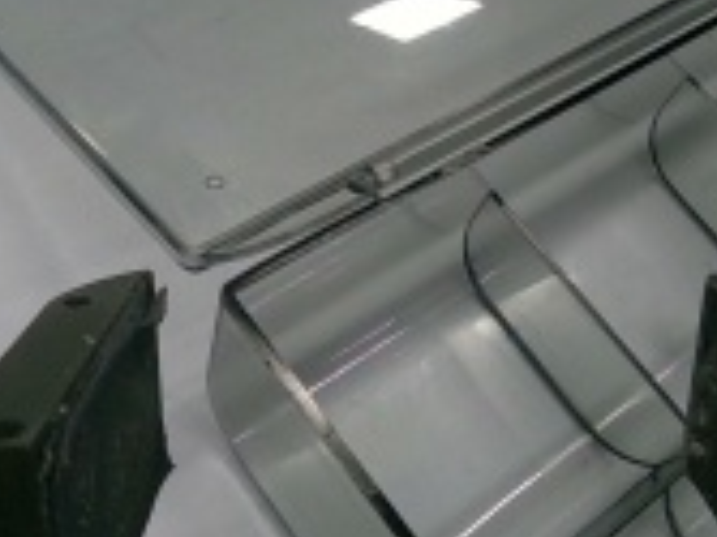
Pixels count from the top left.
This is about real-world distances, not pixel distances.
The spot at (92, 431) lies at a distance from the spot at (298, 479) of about 6.6 cm.
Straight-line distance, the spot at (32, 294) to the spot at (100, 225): 1.9 cm.
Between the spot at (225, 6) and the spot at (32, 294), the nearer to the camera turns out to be the spot at (32, 294).
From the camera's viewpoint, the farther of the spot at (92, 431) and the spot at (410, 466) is the spot at (410, 466).
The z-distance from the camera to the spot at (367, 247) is 18.3 cm.
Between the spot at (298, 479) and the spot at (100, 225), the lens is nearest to the spot at (298, 479).
